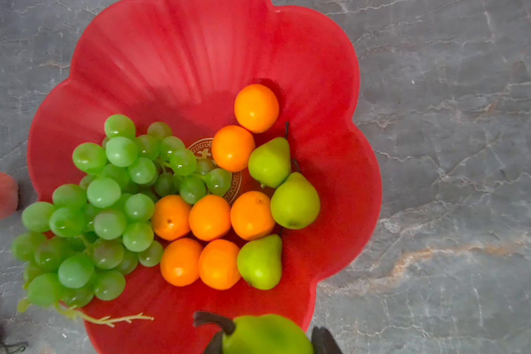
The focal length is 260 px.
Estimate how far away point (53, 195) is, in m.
0.170
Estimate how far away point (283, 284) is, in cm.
16.6
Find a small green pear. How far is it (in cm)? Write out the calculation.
Location: (268, 164)
Endpoints: (269, 141), (269, 186)
Apparent size = 186 - 141 = 45 px
Actual size ≈ 3.0 cm
Depth = focal length * actual size / apparent size = 260 * 3.0 / 45 = 17.3 cm
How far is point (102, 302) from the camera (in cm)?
18.2
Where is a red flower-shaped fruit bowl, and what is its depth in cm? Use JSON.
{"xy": [167, 55], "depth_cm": 21.0}
